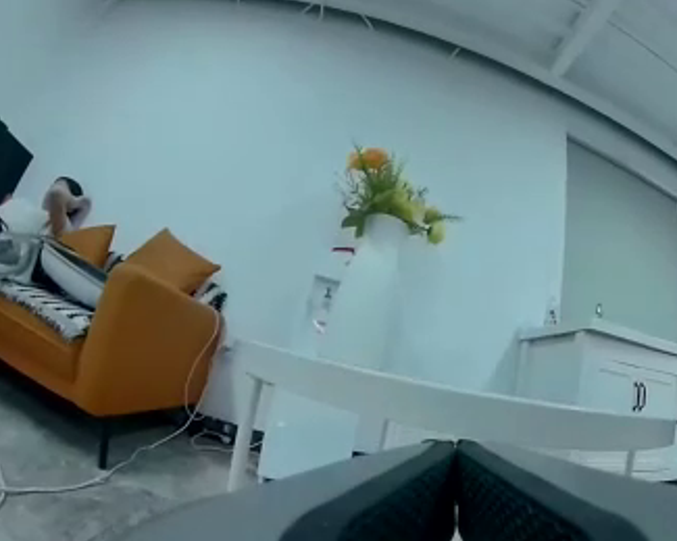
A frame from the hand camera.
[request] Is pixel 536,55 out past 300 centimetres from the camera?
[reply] no
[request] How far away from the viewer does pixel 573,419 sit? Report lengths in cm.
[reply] 14.2 centimetres
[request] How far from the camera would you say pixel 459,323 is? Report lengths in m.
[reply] 1.415 metres
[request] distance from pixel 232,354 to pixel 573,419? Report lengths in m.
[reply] 1.442 metres
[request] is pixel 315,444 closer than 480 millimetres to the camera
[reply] no
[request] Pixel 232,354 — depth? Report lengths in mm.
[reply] 1420 millimetres
